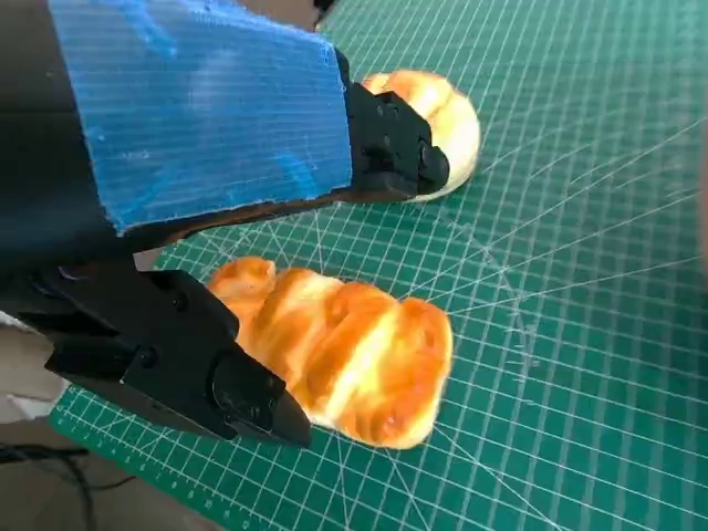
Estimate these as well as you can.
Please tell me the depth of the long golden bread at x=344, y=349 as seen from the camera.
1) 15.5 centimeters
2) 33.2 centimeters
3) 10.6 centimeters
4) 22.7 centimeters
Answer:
1
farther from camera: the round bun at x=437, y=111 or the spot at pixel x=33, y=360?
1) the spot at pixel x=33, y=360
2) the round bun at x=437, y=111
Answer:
1
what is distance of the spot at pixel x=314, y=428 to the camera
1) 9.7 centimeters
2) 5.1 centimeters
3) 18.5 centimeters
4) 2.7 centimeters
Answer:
3
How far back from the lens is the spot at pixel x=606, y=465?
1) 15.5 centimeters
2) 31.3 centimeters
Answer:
1
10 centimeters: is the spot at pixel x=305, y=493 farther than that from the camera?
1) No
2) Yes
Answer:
2
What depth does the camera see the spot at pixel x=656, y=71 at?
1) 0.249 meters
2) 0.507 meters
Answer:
1
